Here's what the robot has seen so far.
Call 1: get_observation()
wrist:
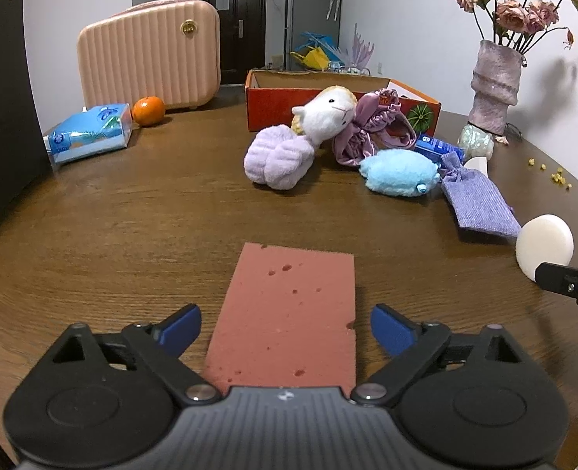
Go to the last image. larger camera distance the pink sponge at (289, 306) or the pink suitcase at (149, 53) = The pink suitcase.
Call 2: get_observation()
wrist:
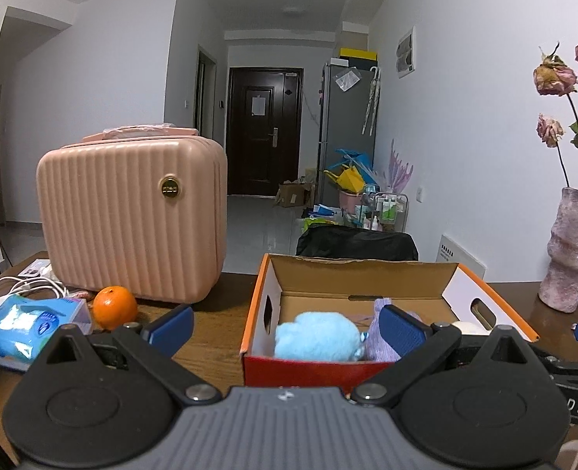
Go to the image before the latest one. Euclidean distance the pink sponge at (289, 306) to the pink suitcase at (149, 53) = 55.7 centimeters.
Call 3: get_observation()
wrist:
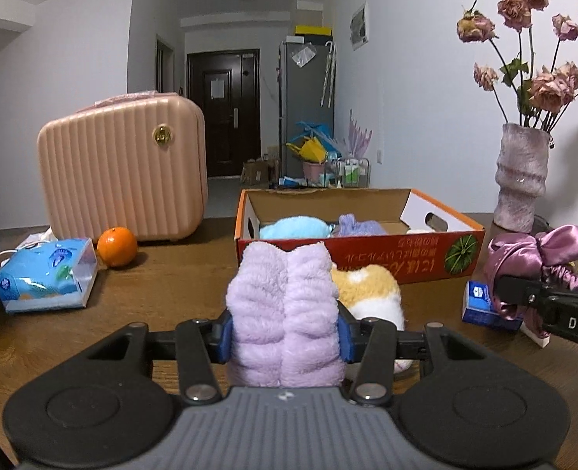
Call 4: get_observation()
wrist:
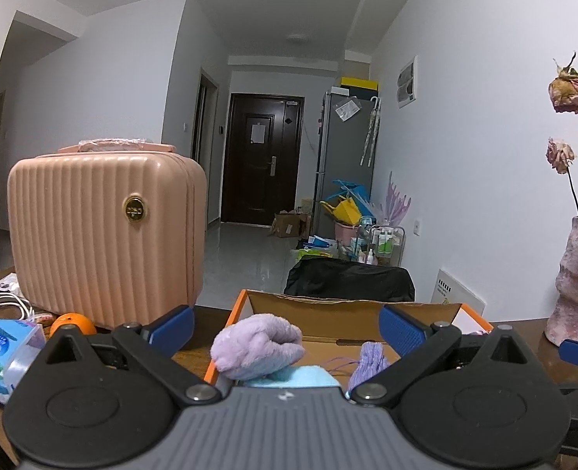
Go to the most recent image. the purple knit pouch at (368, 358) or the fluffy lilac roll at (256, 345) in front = The fluffy lilac roll.
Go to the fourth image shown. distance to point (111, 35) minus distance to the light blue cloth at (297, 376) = 180.6 centimeters.
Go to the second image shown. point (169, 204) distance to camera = 33.9 centimeters.
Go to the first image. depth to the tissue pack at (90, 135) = 35.1 centimeters.
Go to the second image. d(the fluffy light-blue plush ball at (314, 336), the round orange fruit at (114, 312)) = 24.7 centimeters.
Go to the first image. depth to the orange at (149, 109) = 45.0 centimeters.
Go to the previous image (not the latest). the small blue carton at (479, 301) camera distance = 26.0 centimeters.
